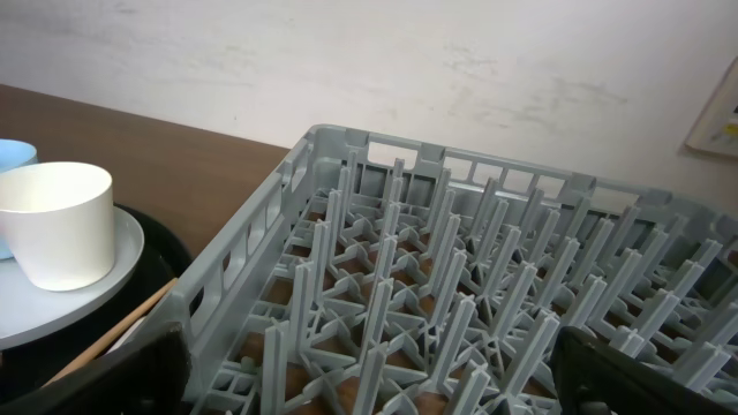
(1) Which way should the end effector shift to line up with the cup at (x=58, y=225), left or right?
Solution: left
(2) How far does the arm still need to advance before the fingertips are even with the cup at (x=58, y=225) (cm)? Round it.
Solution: 15 centimetres
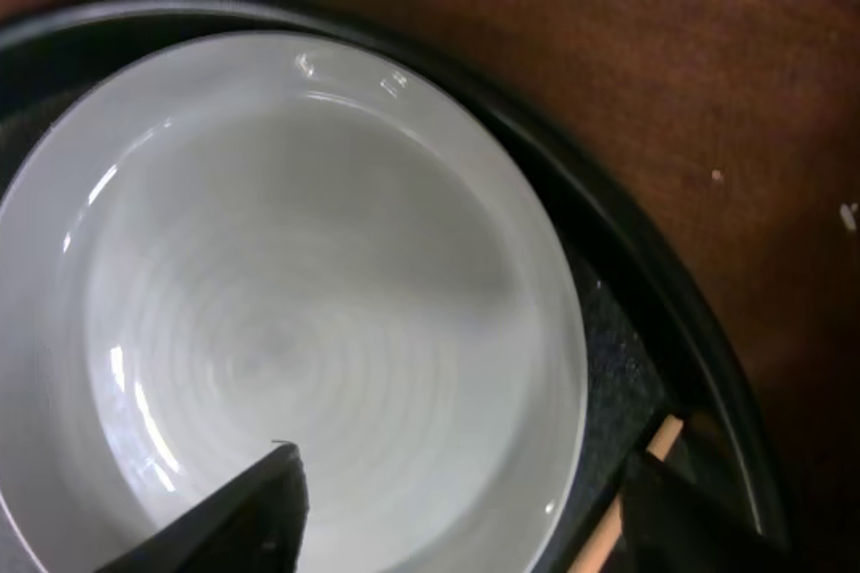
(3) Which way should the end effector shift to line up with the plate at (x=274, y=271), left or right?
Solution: left
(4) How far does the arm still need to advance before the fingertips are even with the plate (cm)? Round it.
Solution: 8 centimetres
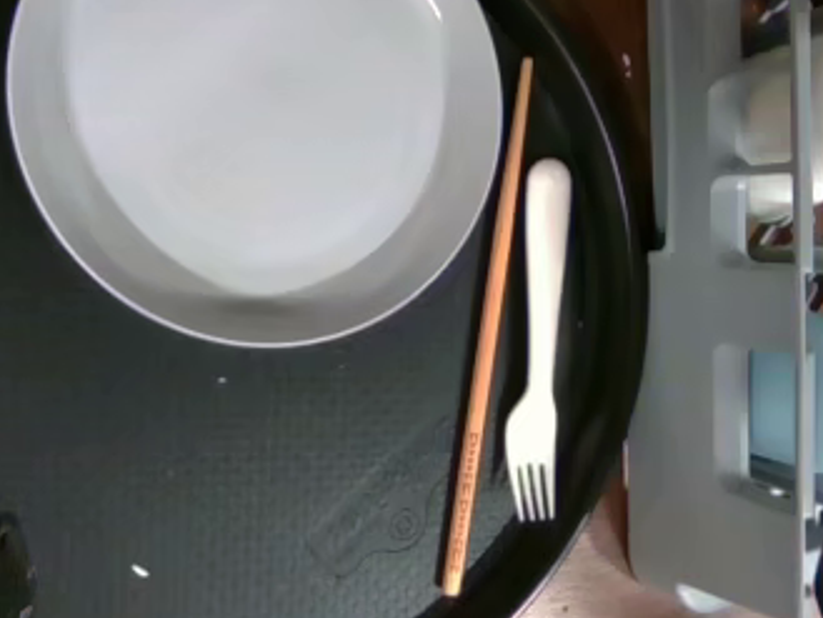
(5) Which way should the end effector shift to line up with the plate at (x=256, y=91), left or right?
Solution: left
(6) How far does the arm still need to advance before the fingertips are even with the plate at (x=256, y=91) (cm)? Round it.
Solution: 25 centimetres
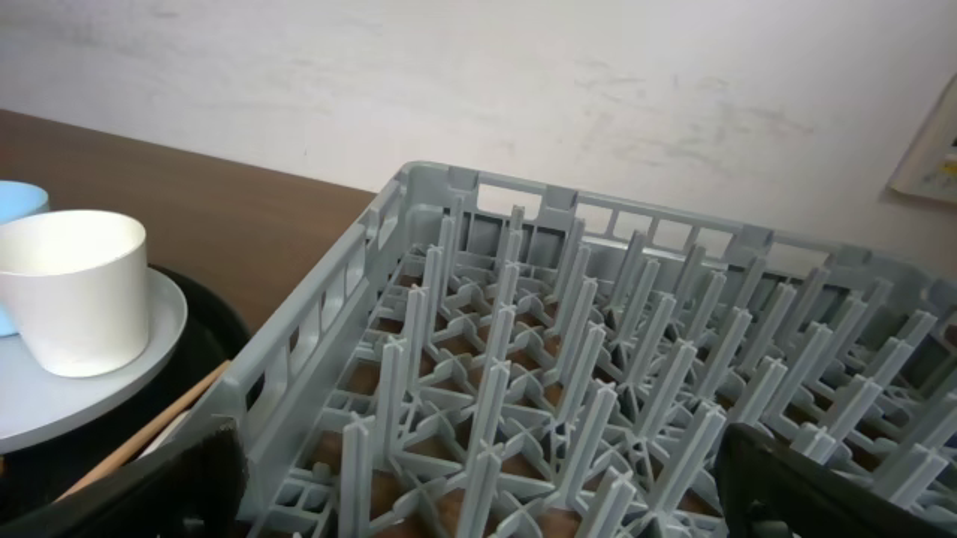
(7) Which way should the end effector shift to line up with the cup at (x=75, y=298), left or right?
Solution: left
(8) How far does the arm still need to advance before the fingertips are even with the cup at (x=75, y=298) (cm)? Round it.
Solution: 15 centimetres
